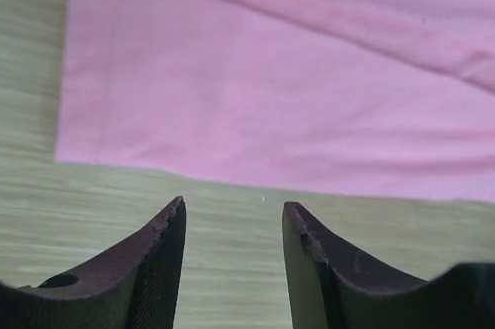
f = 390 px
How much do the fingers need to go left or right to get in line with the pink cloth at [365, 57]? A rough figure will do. 8 centimetres to the right
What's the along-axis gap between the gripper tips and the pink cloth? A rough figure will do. 13 centimetres
